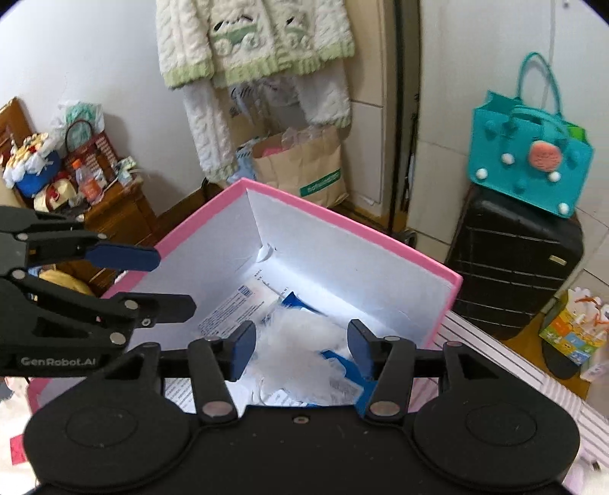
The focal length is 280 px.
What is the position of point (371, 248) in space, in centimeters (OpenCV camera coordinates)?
(5.1, -1.1, 20.0)

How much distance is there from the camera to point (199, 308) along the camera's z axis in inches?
11.09

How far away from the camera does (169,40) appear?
1.525ft

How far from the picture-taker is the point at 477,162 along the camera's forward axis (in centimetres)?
52.9

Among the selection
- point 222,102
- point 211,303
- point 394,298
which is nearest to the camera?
point 394,298

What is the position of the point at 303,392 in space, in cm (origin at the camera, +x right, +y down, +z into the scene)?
(0.3, 10.5, 21.6)

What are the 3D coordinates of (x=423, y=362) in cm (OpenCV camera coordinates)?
(3.9, 3.2, 8.1)

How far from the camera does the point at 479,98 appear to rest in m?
0.54

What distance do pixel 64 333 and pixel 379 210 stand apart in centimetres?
127.9

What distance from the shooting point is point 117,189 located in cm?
82.1

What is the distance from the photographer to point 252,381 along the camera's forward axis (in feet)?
0.78

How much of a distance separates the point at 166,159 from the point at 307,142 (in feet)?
2.50

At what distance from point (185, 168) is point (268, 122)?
489 millimetres

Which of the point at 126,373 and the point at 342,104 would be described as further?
the point at 342,104

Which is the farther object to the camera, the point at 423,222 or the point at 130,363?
the point at 423,222

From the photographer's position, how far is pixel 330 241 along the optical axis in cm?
22.8

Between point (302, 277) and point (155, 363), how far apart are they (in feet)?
0.76

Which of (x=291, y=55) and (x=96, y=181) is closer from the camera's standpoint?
(x=291, y=55)

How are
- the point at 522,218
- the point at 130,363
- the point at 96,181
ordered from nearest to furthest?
the point at 130,363 → the point at 522,218 → the point at 96,181

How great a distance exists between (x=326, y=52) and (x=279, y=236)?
725 millimetres

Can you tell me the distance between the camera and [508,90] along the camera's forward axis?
18.29 inches

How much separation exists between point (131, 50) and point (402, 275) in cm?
133.8

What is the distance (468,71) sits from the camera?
0.51 meters
